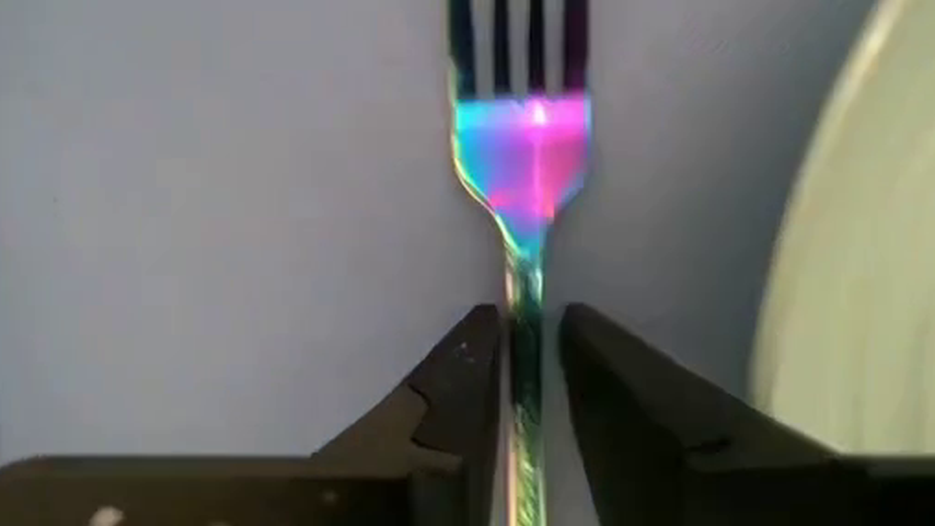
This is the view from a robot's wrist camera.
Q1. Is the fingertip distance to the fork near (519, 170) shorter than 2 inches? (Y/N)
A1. Y

